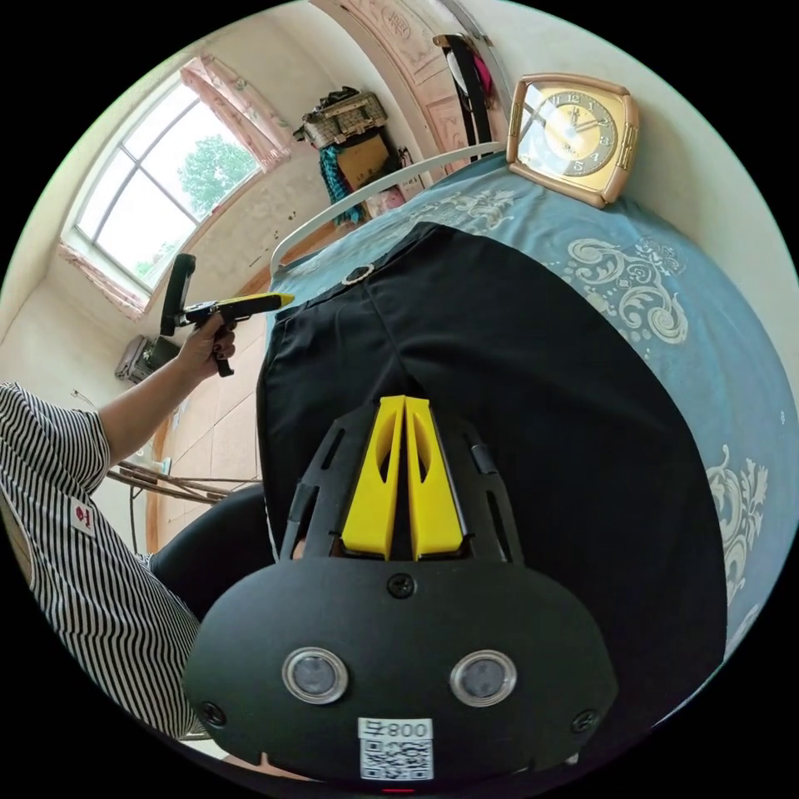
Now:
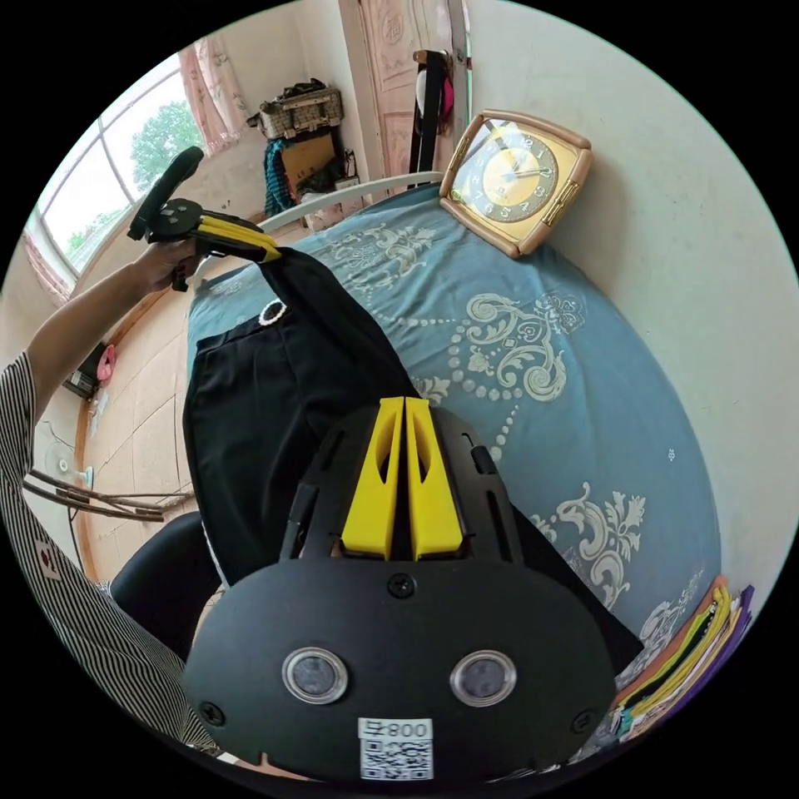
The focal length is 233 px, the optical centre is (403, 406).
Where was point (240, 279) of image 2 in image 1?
[318, 259]
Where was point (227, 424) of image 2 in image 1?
[305, 386]
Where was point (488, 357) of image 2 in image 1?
[605, 296]
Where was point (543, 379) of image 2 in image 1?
[667, 321]
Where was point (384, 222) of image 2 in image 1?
[458, 191]
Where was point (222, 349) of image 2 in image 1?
[302, 314]
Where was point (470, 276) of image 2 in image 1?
[563, 224]
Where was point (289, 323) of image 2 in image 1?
[376, 279]
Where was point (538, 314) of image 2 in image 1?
[642, 257]
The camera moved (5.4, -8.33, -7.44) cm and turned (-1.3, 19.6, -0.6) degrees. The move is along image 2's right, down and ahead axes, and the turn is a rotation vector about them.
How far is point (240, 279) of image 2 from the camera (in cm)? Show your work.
In image 1: (318, 259)
Lens distortion: too large to triangulate
Depth ≈ 57.3 cm
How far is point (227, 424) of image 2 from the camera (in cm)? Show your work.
In image 1: (305, 386)
Lens distortion: too large to triangulate
Depth ≈ 38.9 cm
